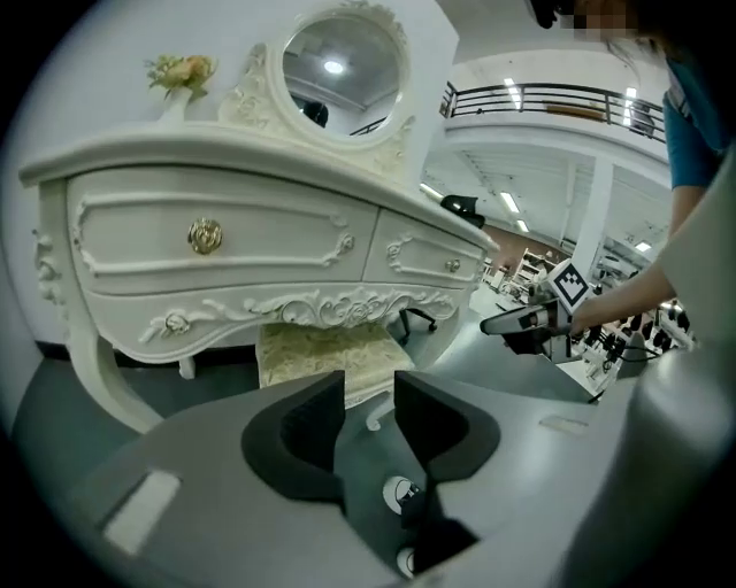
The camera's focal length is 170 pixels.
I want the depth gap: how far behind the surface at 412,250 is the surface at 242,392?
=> It's 261mm deeper.
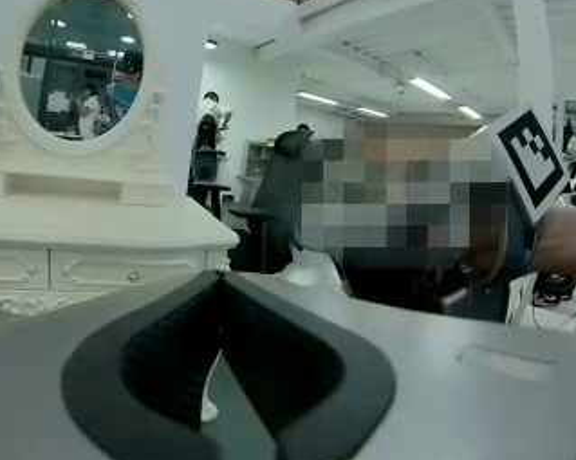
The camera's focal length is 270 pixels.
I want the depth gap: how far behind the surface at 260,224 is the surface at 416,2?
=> It's 382mm deeper.
